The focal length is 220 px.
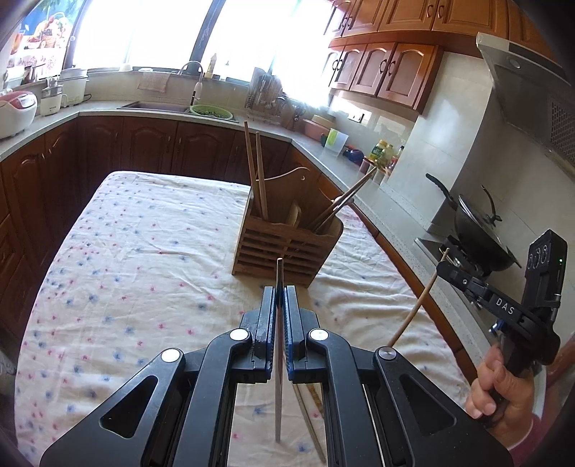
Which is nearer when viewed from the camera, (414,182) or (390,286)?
(390,286)

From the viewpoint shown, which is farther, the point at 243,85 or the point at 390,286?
the point at 243,85

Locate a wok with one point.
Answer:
(478, 234)

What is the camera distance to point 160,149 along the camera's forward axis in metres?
1.12

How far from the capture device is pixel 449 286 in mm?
461

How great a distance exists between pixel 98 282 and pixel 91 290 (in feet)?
0.06

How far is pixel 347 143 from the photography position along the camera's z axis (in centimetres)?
162.2

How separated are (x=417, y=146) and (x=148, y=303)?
1.12 meters

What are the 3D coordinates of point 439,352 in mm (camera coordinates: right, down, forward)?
(353, 252, 333)

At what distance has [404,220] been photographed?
76.6 centimetres

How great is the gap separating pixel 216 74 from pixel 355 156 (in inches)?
50.03

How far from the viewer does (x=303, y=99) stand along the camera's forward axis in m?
1.59

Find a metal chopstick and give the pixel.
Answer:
[279,273]

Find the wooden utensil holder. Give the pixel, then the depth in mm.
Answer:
[284,248], 334 mm

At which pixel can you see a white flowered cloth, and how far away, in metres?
(137, 252), 0.318 metres

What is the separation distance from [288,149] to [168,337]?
1315 mm

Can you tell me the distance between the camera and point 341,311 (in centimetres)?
36.7

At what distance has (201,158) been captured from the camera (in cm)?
124.3

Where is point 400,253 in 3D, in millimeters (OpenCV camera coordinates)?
(357, 49, 567)

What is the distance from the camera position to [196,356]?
0.07 m

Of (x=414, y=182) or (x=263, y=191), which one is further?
(x=414, y=182)
